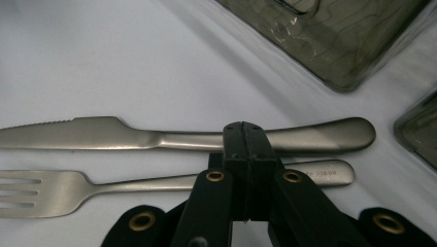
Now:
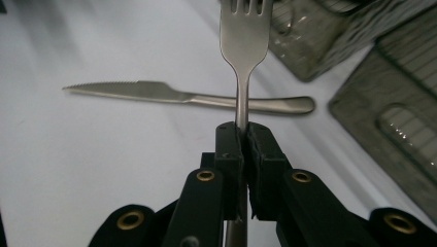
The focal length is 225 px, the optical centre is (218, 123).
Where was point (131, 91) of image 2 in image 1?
[65, 135]
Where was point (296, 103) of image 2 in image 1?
[339, 132]
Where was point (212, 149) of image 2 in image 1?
hidden
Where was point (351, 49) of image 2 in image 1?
[420, 30]
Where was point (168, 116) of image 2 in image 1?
[124, 174]
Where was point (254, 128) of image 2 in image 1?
on the gripper
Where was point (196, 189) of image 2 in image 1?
on the gripper
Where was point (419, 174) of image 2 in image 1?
out of view
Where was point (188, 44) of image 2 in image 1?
[153, 53]
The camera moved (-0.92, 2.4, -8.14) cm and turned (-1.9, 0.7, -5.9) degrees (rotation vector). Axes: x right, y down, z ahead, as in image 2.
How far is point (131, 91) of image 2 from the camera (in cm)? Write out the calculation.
In image 1: (65, 135)
Lens distortion: small
With the camera's turn undone = (65, 135) rotated by (1.9, -0.7, 5.9) degrees = (61, 112)
Parallax in x = 61 − 131 = -70 px
Pixels from centre = 61 − 218 = -157 px
Depth = (focal length × move right − pixels from centre × move ahead) ÷ parallax = (225 × (-0.92) − (-157) × (-8.14)) ÷ (-70) = (-207 − 1277.98) ÷ (-70) = -1484.98 ÷ (-70) = 21.2 cm
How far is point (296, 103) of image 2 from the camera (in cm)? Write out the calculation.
In image 1: (339, 132)
Lens distortion: small
With the camera's turn undone = (339, 132) rotated by (1.9, -0.7, 5.9) degrees = (334, 137)
Parallax in x = 334 − 296 = 38 px
Pixels from centre = 334 − 218 = 116 px
Depth = (focal length × move right − pixels from centre × move ahead) ÷ parallax = (225 × (-0.92) − 116 × (-8.14)) ÷ 38 = (-207 − (-944.24)) ÷ 38 = 737.24 ÷ 38 = 19.4 cm
